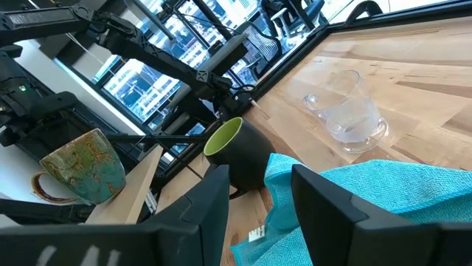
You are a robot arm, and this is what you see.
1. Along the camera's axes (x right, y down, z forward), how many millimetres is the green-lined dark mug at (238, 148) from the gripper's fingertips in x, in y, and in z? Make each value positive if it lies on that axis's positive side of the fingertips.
[-14, 3, 251]
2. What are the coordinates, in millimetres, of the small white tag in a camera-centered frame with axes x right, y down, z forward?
[23, 133, 319]
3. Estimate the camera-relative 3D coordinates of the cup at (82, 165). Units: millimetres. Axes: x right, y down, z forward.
[-253, 50, 380]
